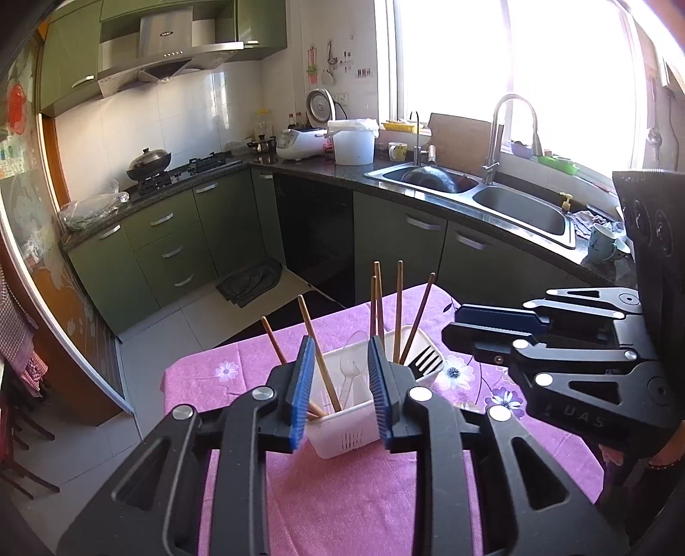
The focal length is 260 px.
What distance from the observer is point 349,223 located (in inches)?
42.82

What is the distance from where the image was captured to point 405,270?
38.42 inches

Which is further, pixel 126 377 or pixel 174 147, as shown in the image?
pixel 174 147

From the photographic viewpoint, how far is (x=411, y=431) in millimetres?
68

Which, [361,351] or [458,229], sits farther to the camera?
[458,229]

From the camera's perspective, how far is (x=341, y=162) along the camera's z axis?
46.49 inches

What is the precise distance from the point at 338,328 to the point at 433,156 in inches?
38.12

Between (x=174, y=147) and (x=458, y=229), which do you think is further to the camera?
(x=174, y=147)

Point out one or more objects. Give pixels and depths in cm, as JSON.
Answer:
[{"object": "black fork", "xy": [424, 359], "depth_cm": 23.7}, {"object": "pink-clothed desk", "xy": [343, 491], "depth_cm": 24.9}, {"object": "white caddy", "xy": [349, 427], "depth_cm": 22.1}]

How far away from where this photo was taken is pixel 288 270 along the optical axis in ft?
6.16

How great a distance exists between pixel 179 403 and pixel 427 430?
435mm

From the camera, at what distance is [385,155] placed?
128.3cm

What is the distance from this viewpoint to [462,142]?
1.02 m

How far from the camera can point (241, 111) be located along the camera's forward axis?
1.71 metres

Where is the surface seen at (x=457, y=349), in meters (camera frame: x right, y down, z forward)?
(0.068, 0.040, 0.138)

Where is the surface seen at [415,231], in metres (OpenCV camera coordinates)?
(0.254, -0.165, 0.854)

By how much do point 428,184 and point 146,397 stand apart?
168.7cm

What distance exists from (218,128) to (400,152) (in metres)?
1.45
